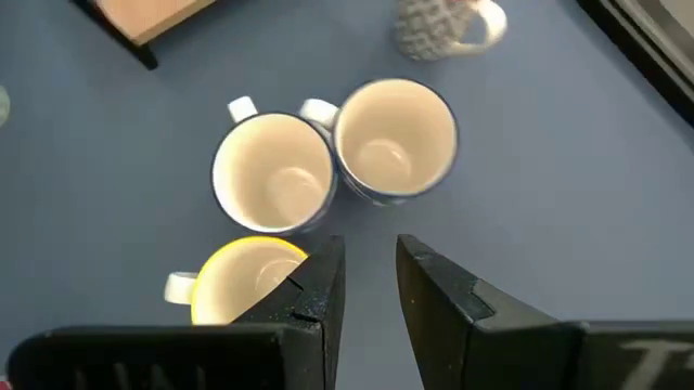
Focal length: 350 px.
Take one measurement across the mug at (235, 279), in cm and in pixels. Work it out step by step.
True span ≈ 7.9 cm
Edge pixels: (188, 304), (297, 247)
Span in the image = √((297 - 188)² + (304 - 247)²) = 123 px
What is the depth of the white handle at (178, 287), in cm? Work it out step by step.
True span ≈ 2.0 cm
Edge pixels: (176, 302), (182, 272)
Span in the image = √((182 - 176)² + (302 - 272)²) = 31 px
Distance from the camera = focal length × true span / span in the image = 350 × 2.0 / 31 = 22.6 cm
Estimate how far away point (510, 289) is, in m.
0.334
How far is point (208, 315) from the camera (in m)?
0.238
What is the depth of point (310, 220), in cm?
23.2
